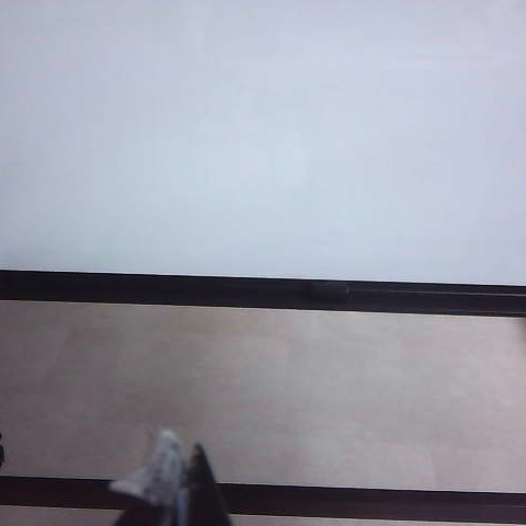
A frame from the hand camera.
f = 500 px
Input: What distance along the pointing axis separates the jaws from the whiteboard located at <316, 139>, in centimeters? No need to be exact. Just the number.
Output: 31
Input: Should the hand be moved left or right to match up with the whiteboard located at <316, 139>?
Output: right
